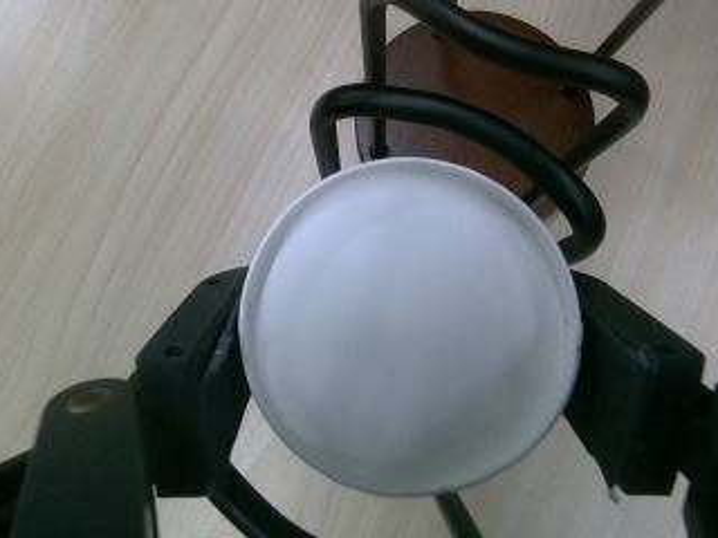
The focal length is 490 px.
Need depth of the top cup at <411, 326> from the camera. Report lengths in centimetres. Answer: About 7.9cm
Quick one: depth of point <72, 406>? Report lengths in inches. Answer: About 2.5in
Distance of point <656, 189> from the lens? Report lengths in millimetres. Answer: About 225mm
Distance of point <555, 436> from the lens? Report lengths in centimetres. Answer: About 21.1cm
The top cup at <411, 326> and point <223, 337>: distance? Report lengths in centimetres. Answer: About 3.1cm
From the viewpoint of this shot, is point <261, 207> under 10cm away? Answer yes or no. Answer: No
